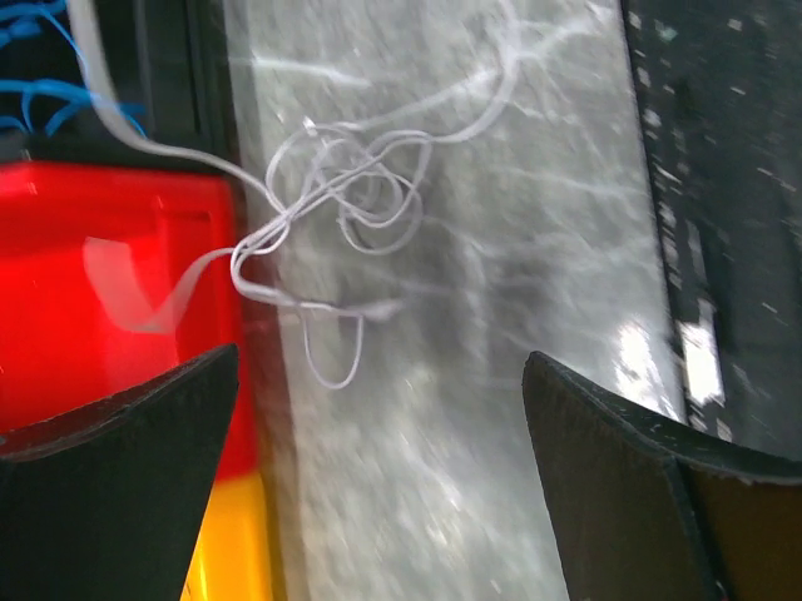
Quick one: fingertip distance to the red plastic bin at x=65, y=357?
Roughly 7.7 in
